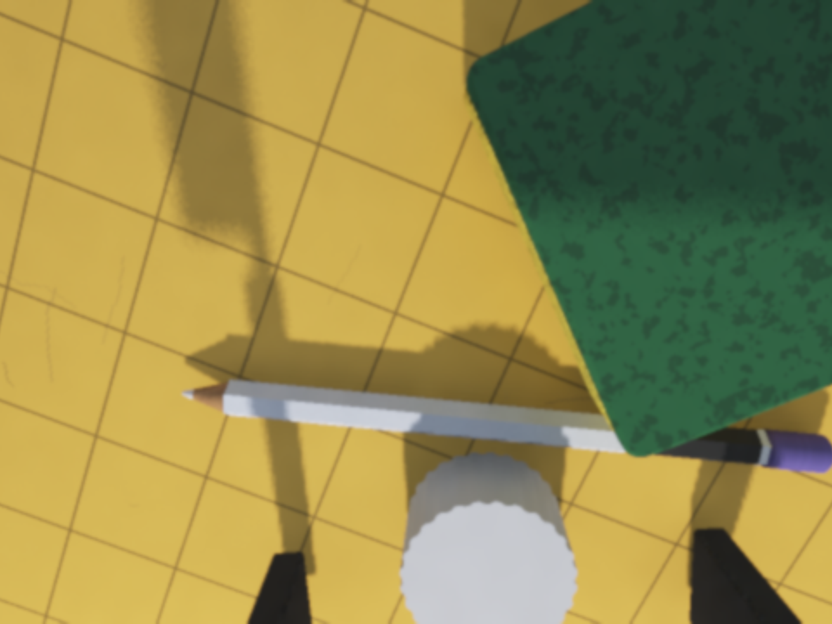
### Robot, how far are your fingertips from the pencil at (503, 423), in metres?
0.041m.

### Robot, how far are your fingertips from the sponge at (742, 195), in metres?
0.097m.

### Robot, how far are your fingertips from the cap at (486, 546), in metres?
0.025m.

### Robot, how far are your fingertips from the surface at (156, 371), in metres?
0.091m.

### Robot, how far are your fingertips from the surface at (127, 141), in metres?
0.124m.

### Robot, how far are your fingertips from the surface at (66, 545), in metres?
0.104m.

